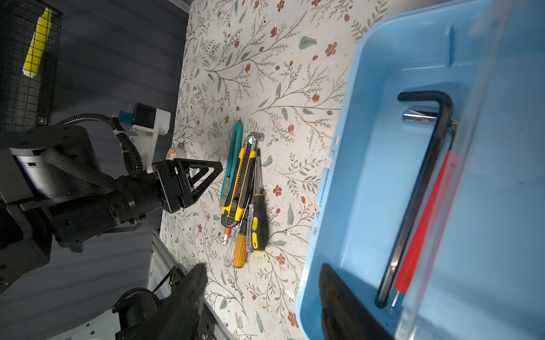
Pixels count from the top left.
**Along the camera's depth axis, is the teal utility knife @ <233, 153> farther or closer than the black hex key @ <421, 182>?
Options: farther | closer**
farther

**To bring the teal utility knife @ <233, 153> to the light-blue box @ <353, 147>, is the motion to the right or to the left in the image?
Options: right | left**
right

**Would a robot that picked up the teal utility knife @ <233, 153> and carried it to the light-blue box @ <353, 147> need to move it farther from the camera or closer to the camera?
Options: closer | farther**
closer

